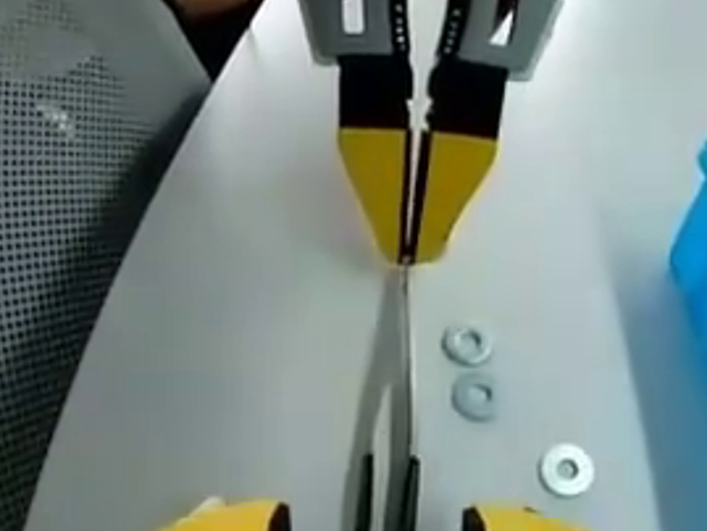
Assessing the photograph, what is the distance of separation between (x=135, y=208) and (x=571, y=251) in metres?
0.19

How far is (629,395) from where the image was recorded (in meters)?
0.16

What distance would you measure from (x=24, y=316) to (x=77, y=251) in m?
0.04

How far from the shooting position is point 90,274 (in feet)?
0.69

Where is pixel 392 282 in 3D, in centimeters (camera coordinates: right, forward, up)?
(1.3, 18.8, -0.6)

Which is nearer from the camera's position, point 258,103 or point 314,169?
point 314,169

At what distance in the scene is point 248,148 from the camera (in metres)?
0.24

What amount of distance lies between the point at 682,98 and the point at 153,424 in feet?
1.08

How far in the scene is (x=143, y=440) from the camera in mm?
146

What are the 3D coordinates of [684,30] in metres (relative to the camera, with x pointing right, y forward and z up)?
(0.273, 0.372, 0.196)

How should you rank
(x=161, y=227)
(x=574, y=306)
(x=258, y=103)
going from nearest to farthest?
(x=574, y=306), (x=161, y=227), (x=258, y=103)

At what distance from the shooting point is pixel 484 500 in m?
0.14

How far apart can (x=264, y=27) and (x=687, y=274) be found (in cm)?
28.2

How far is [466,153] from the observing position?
0.16 metres

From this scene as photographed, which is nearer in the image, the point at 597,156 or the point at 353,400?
the point at 353,400

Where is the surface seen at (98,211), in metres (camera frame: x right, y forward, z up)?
(-0.109, 0.219, 0.022)

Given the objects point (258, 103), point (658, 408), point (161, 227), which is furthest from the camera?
point (258, 103)

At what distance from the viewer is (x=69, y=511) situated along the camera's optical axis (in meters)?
0.13

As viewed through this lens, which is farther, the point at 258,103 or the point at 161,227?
the point at 258,103

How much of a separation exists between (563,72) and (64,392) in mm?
306

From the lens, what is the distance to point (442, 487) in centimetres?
14.0

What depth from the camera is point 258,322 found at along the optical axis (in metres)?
0.18

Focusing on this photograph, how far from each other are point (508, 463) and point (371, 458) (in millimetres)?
38
